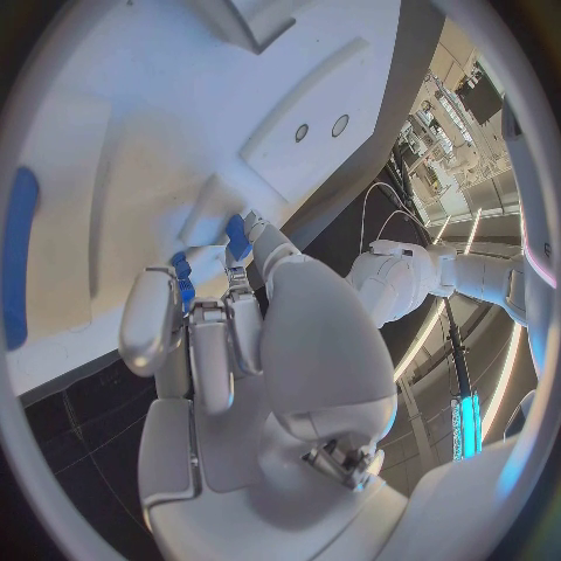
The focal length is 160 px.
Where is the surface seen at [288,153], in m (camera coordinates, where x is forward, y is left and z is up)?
(0.108, -0.010, 0.080)

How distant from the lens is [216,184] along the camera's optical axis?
0.091 m

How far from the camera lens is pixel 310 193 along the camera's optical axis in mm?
212

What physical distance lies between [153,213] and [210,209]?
4.1 centimetres

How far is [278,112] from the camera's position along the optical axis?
2.96 inches

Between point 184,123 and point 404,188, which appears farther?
point 404,188

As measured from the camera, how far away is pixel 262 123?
0.256ft

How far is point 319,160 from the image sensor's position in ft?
0.482

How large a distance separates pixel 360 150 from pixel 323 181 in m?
0.089

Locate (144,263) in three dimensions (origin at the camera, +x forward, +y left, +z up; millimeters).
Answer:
(93, 97, 10)

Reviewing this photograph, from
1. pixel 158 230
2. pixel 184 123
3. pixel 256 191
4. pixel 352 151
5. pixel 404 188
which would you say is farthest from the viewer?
pixel 404 188

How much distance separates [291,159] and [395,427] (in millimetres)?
3343

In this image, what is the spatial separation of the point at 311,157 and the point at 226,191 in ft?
0.286

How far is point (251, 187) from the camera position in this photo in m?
0.120

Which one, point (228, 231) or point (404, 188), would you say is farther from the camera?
point (404, 188)

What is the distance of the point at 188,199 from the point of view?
0.281 ft

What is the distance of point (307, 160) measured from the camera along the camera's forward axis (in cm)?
13.4

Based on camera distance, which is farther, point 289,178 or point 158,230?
point 289,178

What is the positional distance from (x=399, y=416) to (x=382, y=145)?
10.755ft

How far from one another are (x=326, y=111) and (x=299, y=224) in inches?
8.77

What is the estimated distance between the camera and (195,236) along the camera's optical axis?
4.37 inches

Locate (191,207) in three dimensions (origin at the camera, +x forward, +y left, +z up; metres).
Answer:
(0.092, 0.056, 0.039)

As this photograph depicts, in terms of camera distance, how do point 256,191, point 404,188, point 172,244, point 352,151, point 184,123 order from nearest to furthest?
point 184,123 < point 172,244 < point 256,191 < point 352,151 < point 404,188
